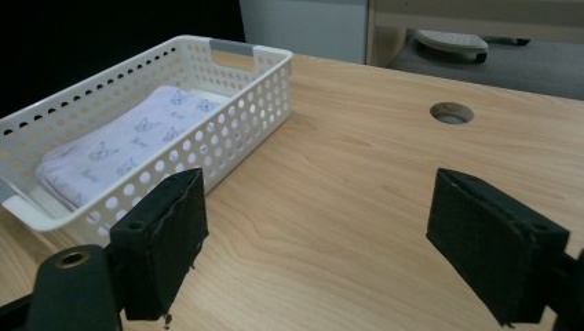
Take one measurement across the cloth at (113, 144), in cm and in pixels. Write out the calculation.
True size ~ 19.0 cm
Edge pixels: (50, 189), (189, 92)
Apparent size = sqrt((189 - 50)**2 + (189 - 92)**2) = 169 px
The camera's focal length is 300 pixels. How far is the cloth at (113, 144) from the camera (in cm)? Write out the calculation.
Distance from the camera = focal length * true size / apparent size = 300 * 19.0 / 169 = 33.7 cm
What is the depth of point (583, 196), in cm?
25.9
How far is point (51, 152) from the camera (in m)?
0.342
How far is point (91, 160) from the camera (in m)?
0.325
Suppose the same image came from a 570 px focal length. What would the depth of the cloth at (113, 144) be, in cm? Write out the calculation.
Distance from the camera = focal length * true size / apparent size = 570 * 19.0 / 169 = 64.1 cm
